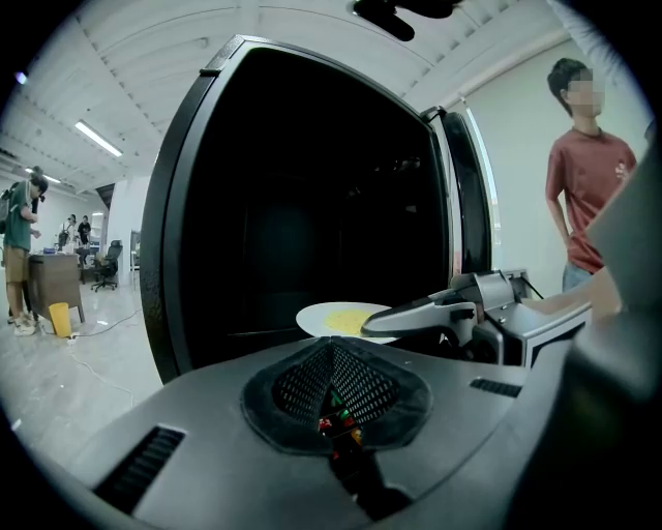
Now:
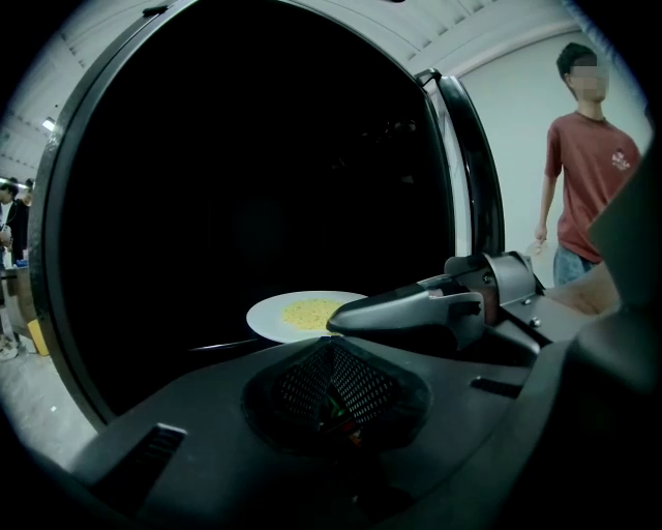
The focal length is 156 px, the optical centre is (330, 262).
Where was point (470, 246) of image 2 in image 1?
[460, 265]
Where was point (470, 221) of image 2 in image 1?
[462, 243]
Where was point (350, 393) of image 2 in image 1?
on the gripper
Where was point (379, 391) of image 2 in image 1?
on the gripper
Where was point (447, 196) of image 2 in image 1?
[443, 222]
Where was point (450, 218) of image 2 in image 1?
[445, 242]
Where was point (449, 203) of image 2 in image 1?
[444, 229]
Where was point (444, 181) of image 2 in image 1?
[441, 210]
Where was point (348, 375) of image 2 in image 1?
on the gripper
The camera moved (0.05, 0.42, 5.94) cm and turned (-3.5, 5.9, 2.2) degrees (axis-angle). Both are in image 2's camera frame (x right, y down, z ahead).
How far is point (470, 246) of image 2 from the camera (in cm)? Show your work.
Same point in image 1: (460, 265)
Lens distortion: too large to triangulate
Depth by eye ≈ 16.8 cm
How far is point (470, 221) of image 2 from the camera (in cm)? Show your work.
Same point in image 1: (462, 243)
Lens distortion: too large to triangulate
Depth by eye ≈ 16.5 cm
